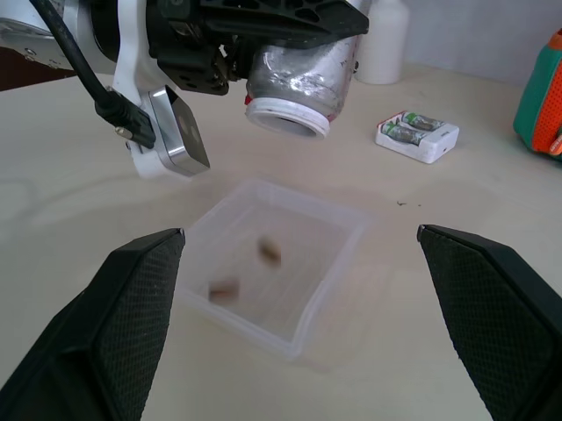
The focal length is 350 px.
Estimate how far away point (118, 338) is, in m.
0.062
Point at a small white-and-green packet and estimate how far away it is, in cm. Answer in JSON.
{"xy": [418, 136], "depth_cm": 37.1}
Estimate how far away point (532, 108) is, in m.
0.361
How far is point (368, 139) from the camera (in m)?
0.427
